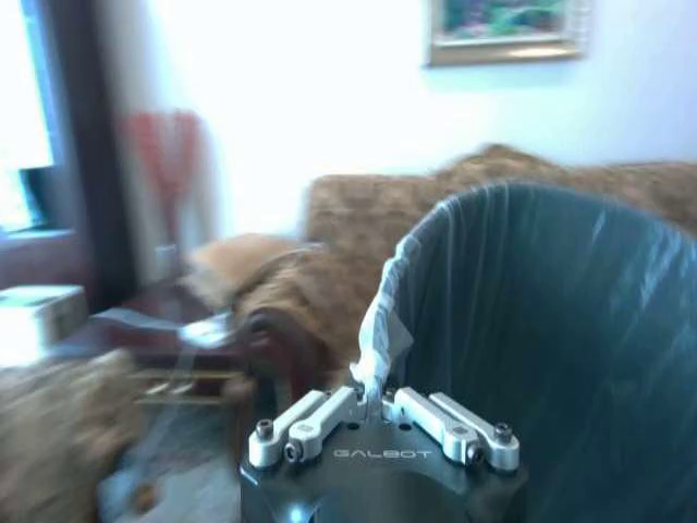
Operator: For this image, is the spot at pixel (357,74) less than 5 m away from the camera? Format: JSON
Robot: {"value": true}
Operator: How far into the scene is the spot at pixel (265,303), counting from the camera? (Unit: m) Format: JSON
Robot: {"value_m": 1.29}
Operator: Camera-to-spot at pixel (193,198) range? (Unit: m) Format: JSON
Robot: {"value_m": 2.19}
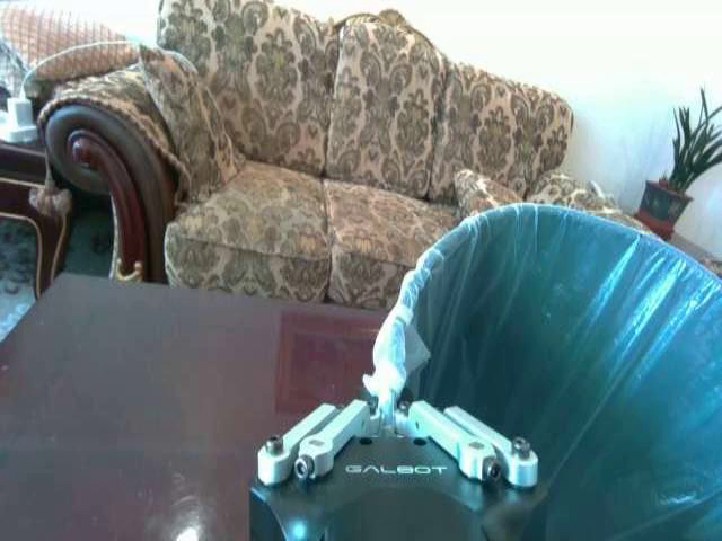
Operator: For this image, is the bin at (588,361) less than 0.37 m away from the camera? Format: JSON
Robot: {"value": true}
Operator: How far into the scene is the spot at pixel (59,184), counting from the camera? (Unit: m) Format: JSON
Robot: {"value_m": 1.11}
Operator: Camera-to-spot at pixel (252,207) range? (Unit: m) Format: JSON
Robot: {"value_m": 1.27}
